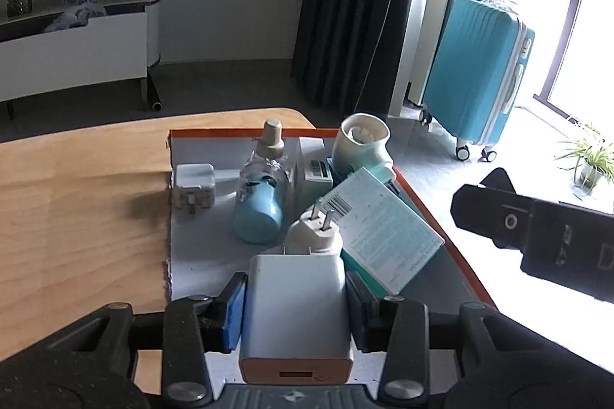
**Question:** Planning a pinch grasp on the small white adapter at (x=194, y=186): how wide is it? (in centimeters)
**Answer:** About 4.1 centimeters.

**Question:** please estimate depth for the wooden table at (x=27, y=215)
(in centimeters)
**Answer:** About 30.4 centimeters.

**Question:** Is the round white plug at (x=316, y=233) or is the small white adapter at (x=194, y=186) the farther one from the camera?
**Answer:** The small white adapter.

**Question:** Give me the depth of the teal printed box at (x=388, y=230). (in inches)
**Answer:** About 11.5 inches.

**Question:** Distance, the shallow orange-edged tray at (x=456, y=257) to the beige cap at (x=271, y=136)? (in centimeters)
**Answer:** About 20.4 centimeters.

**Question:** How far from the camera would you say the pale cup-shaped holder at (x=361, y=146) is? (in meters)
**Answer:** About 0.329 meters.

